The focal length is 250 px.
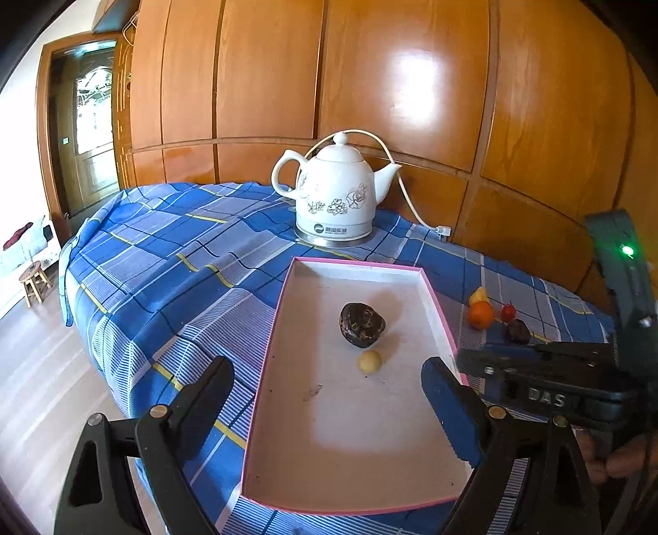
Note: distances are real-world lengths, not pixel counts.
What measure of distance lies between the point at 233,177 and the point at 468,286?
734 millimetres

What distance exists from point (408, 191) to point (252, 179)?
46.5cm

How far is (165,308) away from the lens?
10.21 inches

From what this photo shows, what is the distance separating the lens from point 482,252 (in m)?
0.511

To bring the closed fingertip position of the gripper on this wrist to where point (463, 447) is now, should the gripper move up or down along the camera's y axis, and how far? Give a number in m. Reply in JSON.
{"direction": "down", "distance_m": 0.018}

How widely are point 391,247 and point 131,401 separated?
464 millimetres

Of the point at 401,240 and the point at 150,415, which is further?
the point at 401,240

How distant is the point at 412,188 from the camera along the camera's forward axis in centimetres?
51.5

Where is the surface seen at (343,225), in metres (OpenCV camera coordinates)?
(0.028, -0.103, 0.420)

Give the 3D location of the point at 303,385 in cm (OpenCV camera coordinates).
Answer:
(-2.2, 9.2, 22.4)

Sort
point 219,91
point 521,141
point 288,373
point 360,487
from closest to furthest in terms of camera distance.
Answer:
1. point 360,487
2. point 288,373
3. point 521,141
4. point 219,91

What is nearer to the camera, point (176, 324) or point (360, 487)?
point (360, 487)

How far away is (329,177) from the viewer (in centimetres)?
38.3

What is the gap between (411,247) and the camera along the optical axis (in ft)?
1.503

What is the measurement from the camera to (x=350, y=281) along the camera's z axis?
35.6cm

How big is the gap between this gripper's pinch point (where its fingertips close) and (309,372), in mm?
118

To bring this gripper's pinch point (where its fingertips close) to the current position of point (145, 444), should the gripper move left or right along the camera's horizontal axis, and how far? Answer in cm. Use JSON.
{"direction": "left", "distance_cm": 5.3}

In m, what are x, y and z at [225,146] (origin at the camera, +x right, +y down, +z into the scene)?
(-0.325, -0.447, 0.670)

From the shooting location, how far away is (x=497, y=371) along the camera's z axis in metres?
0.122

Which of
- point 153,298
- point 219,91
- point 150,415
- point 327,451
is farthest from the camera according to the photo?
point 219,91

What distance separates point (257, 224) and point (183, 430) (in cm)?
45.9

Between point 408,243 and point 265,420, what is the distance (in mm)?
406

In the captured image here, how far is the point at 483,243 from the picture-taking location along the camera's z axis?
1.640 ft

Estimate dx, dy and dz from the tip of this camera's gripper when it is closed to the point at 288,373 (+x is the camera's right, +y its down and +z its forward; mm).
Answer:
(-37, 49, 103)

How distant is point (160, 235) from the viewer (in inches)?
18.02

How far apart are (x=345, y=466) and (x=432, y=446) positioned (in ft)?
0.260

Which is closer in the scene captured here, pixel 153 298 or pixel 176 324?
pixel 176 324
